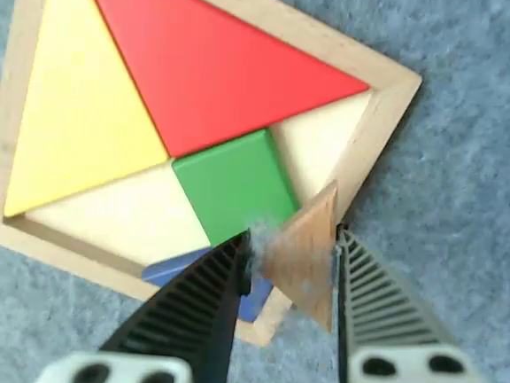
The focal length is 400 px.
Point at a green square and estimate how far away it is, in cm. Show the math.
Position in the image: (235, 184)
Opposite edges: (191, 205), (285, 171)
Span in the image = √((285 − 191)² + (205 − 171)²) = 100 px
Physical span ≈ 3.6 cm
Depth = focal length × physical span / span in the image = 400 × 3.6 / 100 = 14.4 cm
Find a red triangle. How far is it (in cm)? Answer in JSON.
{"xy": [212, 63], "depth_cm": 12.3}
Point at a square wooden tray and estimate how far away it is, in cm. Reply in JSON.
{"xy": [390, 89], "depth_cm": 12.4}
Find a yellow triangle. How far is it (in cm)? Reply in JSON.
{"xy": [80, 109], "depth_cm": 13.2}
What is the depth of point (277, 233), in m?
0.123
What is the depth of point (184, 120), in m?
0.130
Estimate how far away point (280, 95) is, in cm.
12.5
